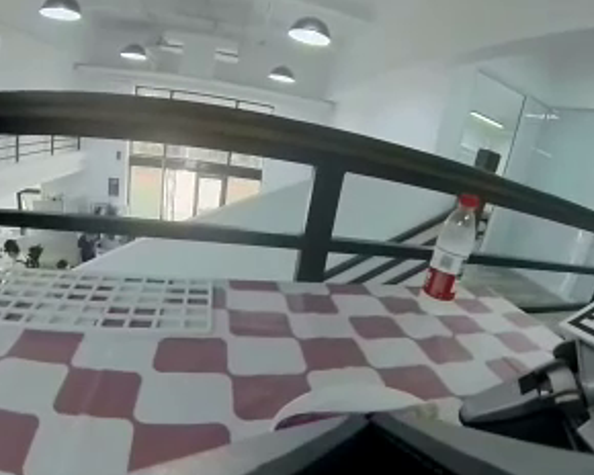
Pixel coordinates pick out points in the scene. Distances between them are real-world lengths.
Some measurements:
(1) Between point x=89, y=328 and point x=392, y=80, how far is it?
Solution: 4.63 m.
(2) Which one's further back, point x=226, y=93 or point x=177, y=443?
Solution: Point x=226, y=93.
(3) Point x=123, y=74 is less than 7 m from camera, true?
Solution: Yes.
(4) Determine whether point x=230, y=99 or point x=461, y=396 is closer to the camera.
Solution: Point x=461, y=396.
(5) distance from camera to point x=89, y=328?
Solution: 0.37 m.
